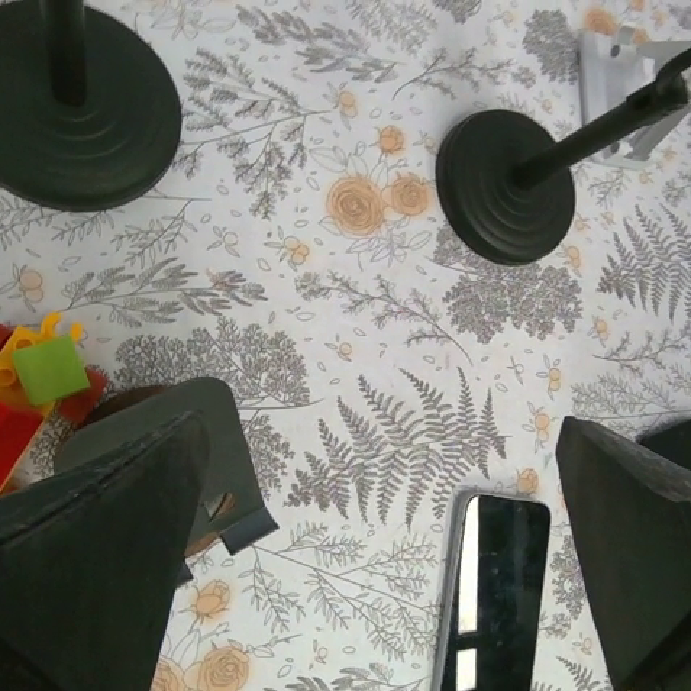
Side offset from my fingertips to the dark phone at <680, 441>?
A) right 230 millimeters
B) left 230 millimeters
A
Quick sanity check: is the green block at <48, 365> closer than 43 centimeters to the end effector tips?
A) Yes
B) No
A
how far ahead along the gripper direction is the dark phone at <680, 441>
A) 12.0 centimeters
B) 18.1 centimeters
B
